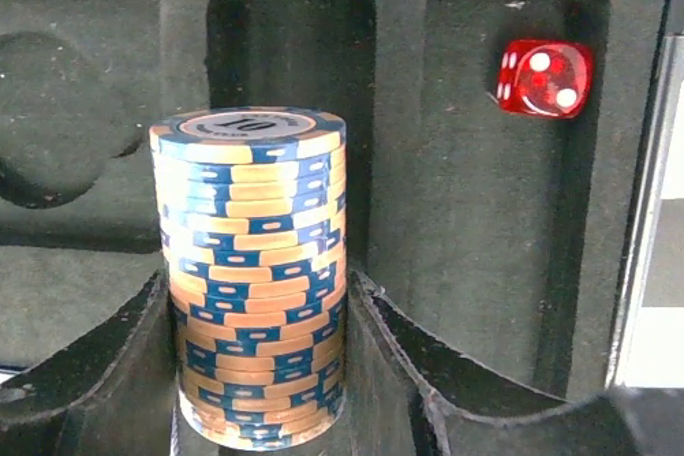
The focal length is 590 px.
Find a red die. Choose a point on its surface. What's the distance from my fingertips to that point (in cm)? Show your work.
Where the fingertips would meet: pixel (263, 283), depth ≈ 15.0 cm
Red die: pixel (544, 74), depth ≈ 14.0 cm
Ahead = object depth − fingertip depth = 14.0 − 15.0 = -1.0 cm
Right of the fingertips ≈ 6.7 cm
Down from the fingertips ≈ -5.1 cm
Distance = √(ahead² + right² + down²) = √((-1.0)² + 6.7² + (-5.1)²) = 8.5 cm
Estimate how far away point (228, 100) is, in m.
0.16
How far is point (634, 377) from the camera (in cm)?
20.1
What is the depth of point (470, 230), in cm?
16.8
